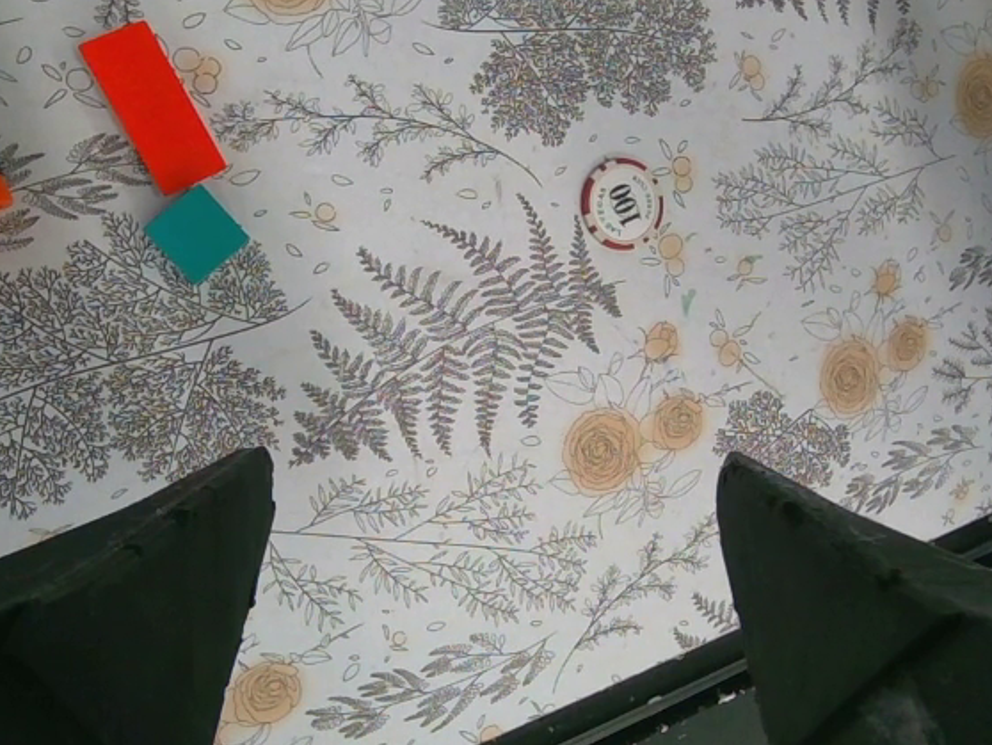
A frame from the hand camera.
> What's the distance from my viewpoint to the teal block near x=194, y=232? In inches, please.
I'd estimate 10.2 inches.
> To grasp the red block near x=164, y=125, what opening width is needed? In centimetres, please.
2.4 centimetres
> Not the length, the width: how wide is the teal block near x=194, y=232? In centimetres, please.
It measures about 2.5 centimetres.
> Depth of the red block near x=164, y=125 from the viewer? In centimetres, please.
Close to 26.1 centimetres.
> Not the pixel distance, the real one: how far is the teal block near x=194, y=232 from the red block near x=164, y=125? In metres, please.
Close to 0.038 metres.
